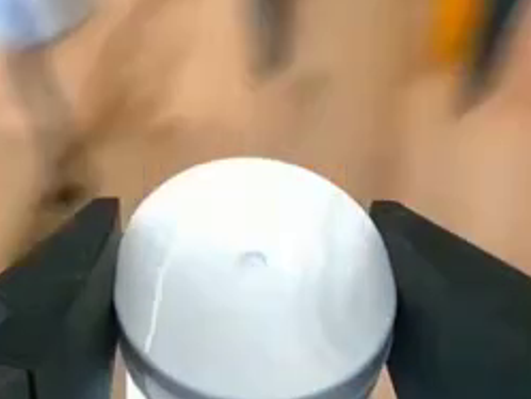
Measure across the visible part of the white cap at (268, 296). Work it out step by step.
Actual size ≈ 3.6 cm
Endpoints: (116, 296), (395, 296)
Size in the image = 395 - 116 = 279 px
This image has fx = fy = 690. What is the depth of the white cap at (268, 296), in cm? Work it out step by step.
Distance = focal length · actual size / size in the image = 690 · 3.6 / 279 = 8.9 cm
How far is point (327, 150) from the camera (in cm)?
35.9
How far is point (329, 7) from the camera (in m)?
0.440
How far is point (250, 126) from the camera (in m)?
0.380
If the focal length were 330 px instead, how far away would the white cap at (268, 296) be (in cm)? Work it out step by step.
Distance = focal length · actual size / size in the image = 330 · 3.6 / 279 = 4.3 cm
